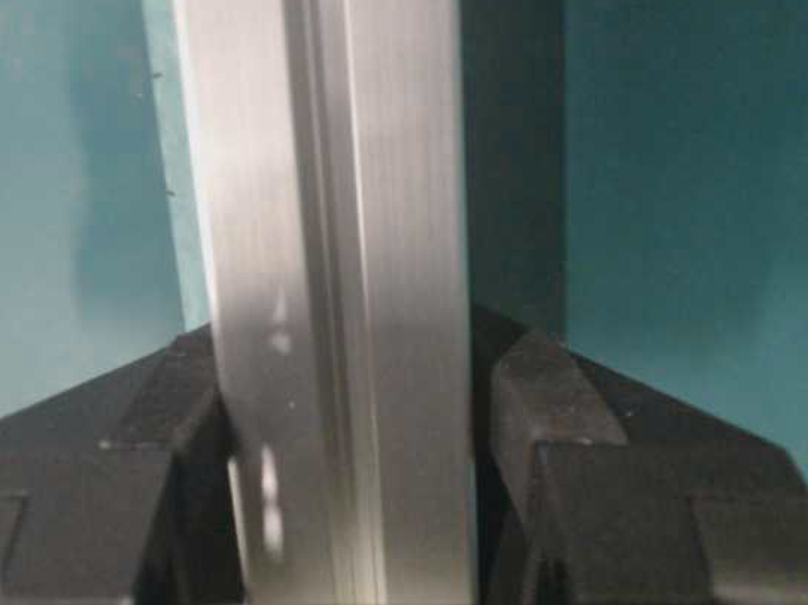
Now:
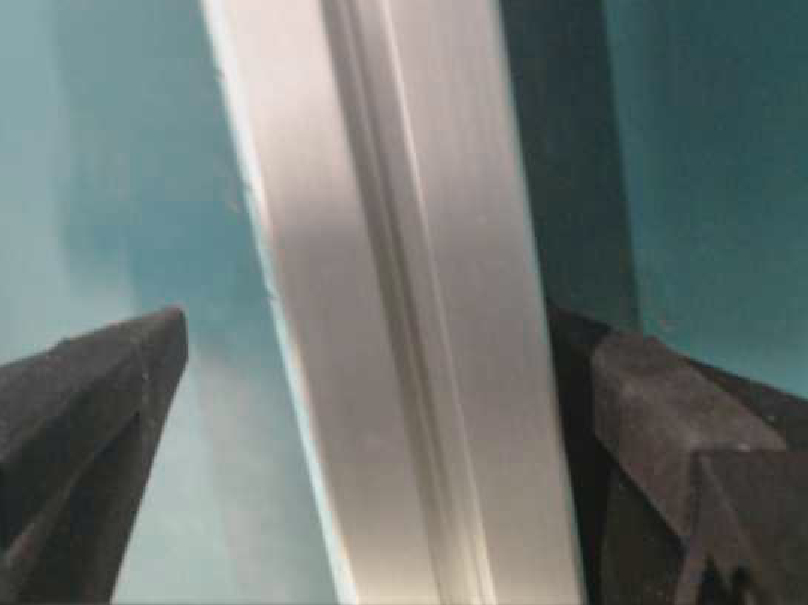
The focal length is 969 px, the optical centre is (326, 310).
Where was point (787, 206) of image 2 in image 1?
[708, 142]
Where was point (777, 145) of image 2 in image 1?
[704, 79]
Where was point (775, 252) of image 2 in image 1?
[693, 187]
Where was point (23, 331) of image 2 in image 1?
out of view
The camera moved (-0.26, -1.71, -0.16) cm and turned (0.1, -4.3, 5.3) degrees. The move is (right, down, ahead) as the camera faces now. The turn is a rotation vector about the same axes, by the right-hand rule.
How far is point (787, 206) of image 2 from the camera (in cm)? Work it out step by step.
Same point in image 1: (708, 142)
Lens distortion: small
Corrected for the turn = (708, 142) rotated by (-0.1, 4.3, -5.3) degrees = (777, 99)
Disparity in y = 99 - 206 = -107 px
Pixels from centre = 99 - 310 = -211 px
Depth = (focal length * move down - pixels from centre * move ahead) / disparity = (969 * (-1.71) - (-211) * (-0.16)) / (-107) = (-1656.99 - 33.76) / (-107) = -1690.75 / (-107) = 15.8 cm
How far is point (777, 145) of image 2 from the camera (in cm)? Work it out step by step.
Same point in image 1: (704, 79)
Lens distortion: small
Corrected for the turn = (704, 79) rotated by (-0.1, 4.3, -5.3) degrees = (766, 35)
Disparity in y = 35 - 145 = -110 px
Pixels from centre = 35 - 310 = -275 px
Depth = (focal length * move down - pixels from centre * move ahead) / disparity = (969 * (-1.71) - (-275) * (-0.16)) / (-110) = (-1656.99 - 44) / (-110) = -1700.99 / (-110) = 15.5 cm
